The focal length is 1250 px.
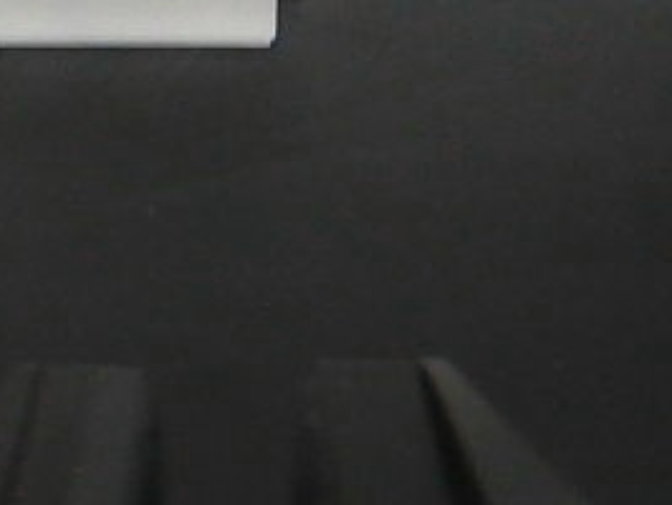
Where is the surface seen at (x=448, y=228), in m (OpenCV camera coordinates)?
(0.039, -0.009, 0.445)

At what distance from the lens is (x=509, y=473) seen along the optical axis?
9.7 cm

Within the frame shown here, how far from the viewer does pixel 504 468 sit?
0.319 feet

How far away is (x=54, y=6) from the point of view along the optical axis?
1.705ft

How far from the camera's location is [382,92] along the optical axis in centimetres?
51.0

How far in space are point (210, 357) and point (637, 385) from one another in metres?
0.129

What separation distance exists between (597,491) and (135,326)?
0.146 metres

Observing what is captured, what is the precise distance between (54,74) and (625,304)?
0.250 metres

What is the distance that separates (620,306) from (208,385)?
0.137m

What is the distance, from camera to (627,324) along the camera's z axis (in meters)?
0.412

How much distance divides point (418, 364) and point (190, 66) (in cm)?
42.9

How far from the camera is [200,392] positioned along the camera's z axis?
14.98 inches

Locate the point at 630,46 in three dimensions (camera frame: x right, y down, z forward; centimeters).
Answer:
(12.7, -8.9, 54.6)

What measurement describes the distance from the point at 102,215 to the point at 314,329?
92mm

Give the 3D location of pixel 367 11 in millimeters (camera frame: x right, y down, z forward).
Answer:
(15, -110, 563)

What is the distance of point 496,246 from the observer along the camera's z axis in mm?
439

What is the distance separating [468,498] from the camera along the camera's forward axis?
0.095 metres

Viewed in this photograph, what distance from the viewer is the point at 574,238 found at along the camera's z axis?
444 mm
